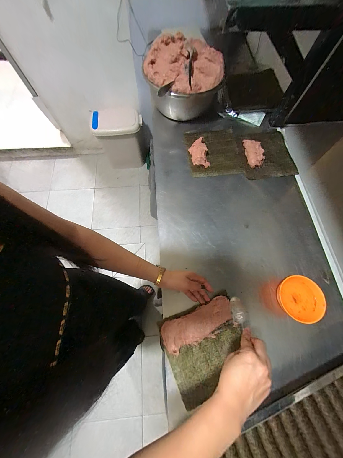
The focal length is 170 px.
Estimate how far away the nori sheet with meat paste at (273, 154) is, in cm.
58.6
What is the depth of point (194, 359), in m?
0.385
